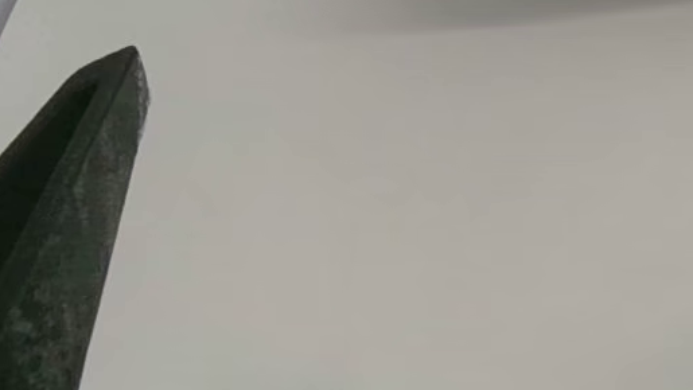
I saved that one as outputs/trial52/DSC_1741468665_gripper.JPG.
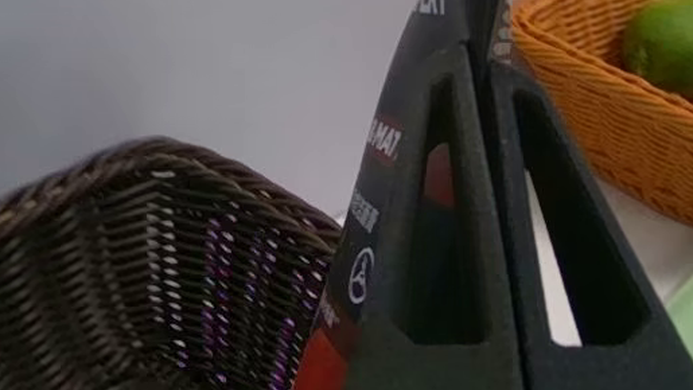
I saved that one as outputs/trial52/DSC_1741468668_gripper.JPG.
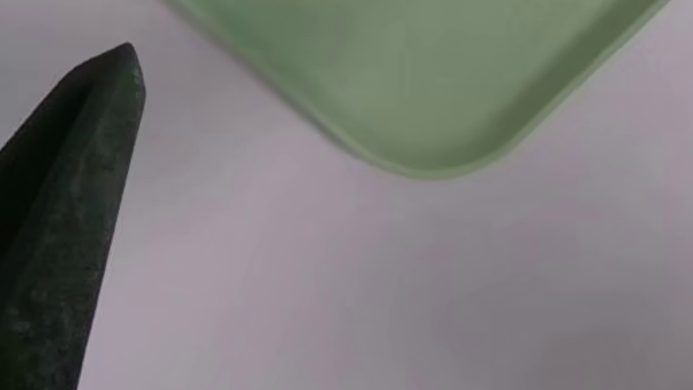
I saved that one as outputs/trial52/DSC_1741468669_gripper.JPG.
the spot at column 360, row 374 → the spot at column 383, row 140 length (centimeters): 9
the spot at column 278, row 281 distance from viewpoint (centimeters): 29
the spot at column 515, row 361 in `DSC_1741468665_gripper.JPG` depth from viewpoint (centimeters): 34
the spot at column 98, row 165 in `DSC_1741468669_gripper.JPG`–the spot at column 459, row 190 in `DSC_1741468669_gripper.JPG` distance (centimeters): 18
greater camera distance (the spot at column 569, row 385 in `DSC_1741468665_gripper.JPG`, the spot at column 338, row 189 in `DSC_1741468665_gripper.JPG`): spot at column 338, row 189 in `DSC_1741468665_gripper.JPG`
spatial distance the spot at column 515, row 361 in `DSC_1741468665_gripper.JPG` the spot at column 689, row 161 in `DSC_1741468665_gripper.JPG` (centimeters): 13
